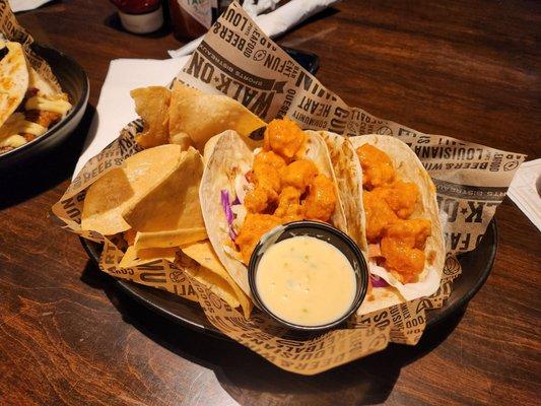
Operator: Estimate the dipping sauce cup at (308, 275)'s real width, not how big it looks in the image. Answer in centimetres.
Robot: Roughly 7.3 centimetres.
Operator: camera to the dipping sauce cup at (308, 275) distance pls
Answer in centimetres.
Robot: 36.9 centimetres, roughly.
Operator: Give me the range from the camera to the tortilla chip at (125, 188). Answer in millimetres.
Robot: The tortilla chip at (125, 188) sits about 411 millimetres away.
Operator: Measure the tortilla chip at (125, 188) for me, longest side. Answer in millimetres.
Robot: That's around 86 millimetres.
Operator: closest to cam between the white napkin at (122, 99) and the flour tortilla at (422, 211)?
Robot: The flour tortilla is nearer.
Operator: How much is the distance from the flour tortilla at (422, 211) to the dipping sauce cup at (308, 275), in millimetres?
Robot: Best guess: 97 millimetres.
